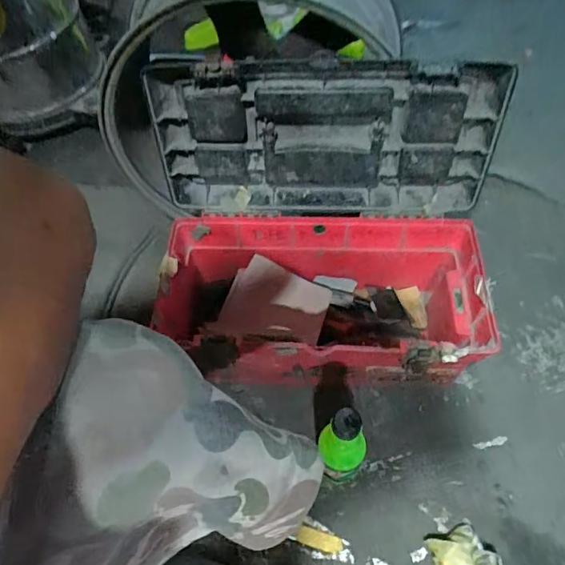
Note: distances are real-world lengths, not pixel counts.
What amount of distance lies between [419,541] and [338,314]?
32.5 centimetres

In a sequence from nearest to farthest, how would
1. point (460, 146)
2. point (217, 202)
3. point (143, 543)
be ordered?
point (143, 543) < point (460, 146) < point (217, 202)

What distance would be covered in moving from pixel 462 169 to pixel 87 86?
0.871 meters

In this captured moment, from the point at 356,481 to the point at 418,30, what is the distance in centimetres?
101.4

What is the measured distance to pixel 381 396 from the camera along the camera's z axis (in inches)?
26.86

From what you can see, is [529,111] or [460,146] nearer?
[460,146]

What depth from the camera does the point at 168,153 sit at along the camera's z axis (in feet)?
2.090

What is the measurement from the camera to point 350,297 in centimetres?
75.3

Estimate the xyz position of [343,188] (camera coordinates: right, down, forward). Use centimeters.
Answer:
(8.5, -13.0, 64.5)

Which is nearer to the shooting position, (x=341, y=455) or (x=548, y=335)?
(x=341, y=455)

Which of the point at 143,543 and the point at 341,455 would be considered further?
the point at 341,455

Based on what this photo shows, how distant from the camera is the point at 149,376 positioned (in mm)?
205

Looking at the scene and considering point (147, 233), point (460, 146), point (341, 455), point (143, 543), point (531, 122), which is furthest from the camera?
point (531, 122)

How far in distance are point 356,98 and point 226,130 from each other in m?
0.166

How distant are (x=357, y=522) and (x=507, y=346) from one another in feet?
1.144

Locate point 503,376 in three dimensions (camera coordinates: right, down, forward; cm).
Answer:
(32.9, 14.0, 69.1)

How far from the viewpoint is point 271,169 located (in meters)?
0.630

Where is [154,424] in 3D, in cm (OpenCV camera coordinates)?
(-5.3, 5.9, 19.3)

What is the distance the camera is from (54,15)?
1072 mm

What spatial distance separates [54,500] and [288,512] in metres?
0.103

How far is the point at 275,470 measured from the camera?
8.62 inches

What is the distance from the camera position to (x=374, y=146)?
595 millimetres

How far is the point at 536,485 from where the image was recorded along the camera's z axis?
612 millimetres
